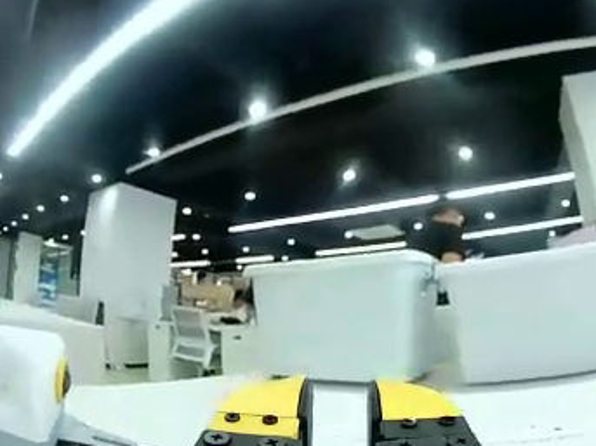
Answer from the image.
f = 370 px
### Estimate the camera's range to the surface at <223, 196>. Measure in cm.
about 555.2 centimeters

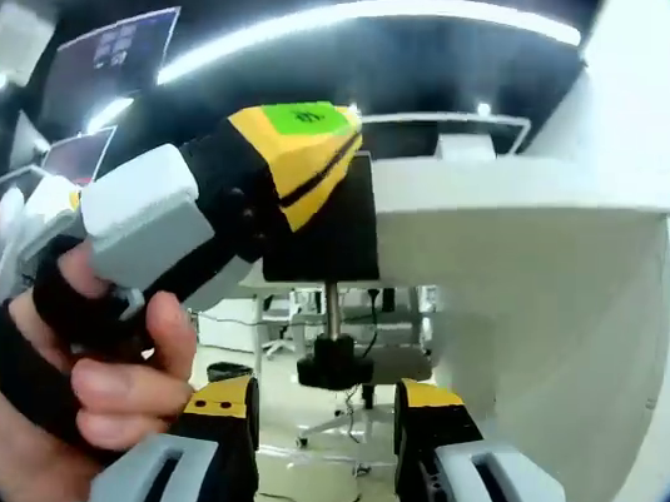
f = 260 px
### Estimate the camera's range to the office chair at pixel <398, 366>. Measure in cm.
about 89.4 centimeters

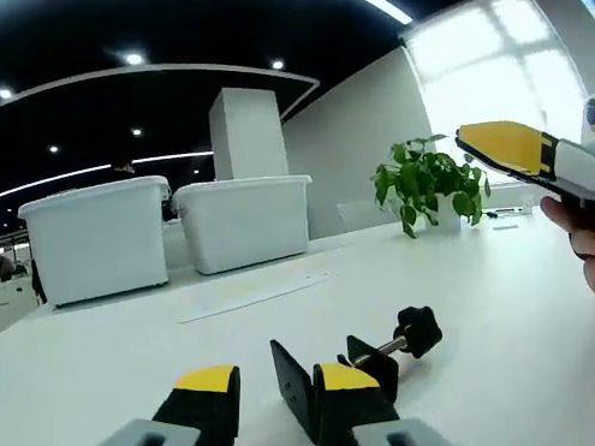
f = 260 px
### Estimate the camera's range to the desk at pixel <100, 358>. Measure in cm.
about 19.0 centimeters

